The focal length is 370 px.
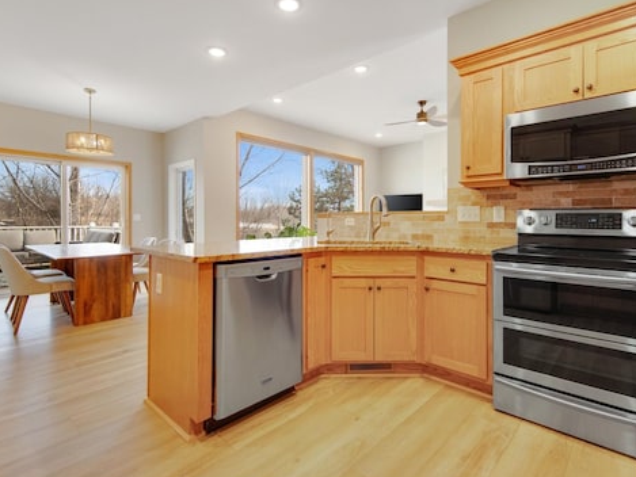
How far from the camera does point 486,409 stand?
213 cm

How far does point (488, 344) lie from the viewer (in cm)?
219

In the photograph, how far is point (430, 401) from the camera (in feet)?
7.30

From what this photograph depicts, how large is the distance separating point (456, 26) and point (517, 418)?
2.60 m

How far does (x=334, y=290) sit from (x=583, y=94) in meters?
1.83

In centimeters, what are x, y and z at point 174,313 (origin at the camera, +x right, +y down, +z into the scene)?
(-76, 39, 197)

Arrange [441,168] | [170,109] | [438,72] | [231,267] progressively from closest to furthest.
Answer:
1. [231,267]
2. [438,72]
3. [170,109]
4. [441,168]

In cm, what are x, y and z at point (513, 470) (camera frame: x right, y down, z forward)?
(84, 99, 164)

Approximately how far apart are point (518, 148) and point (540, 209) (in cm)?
42

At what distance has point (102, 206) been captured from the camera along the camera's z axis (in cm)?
593

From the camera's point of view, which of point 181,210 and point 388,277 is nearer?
point 388,277

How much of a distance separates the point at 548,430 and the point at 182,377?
1890 millimetres

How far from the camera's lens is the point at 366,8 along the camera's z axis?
257 centimetres

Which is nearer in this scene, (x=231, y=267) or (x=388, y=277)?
(x=231, y=267)

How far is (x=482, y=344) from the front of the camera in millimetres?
2218

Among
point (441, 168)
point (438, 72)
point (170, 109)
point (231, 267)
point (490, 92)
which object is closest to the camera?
point (231, 267)

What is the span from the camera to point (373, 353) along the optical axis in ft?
8.26

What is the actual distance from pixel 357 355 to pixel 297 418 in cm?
63

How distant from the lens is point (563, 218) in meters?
2.15

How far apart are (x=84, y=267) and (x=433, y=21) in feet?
13.1

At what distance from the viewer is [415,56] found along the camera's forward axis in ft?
12.1

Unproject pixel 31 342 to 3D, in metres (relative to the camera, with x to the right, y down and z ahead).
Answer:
(-2.50, 0.90, 3.24)

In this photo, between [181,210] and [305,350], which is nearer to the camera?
[305,350]
